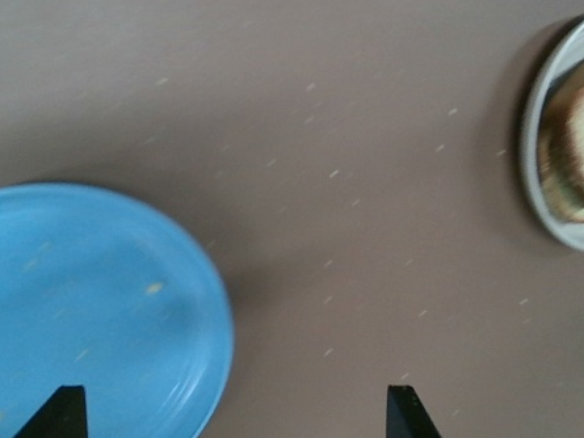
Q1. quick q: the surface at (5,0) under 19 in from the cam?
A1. yes

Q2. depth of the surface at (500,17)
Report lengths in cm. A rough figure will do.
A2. 37 cm

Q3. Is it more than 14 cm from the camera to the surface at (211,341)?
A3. yes

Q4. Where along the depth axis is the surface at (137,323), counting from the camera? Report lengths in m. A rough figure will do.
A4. 0.30 m

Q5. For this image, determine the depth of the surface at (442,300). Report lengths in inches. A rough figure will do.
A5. 16 in

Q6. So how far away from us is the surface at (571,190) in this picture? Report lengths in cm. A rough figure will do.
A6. 41 cm

